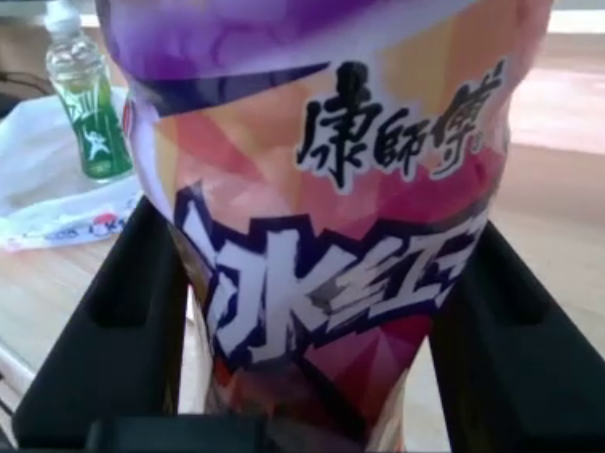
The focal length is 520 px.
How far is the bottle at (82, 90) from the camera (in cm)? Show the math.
Actual size: about 5.6 cm
Opposite edges: (62, 97), (109, 82)
Size in pixels = sqrt((109 - 62)^2 + (97 - 82)^2) = 49 px
Depth = focal length * actual size / size in pixels = 520 * 5.6 / 49 = 59.4 cm
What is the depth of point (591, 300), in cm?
33.9
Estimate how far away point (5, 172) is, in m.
0.623
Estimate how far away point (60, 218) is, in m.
0.478
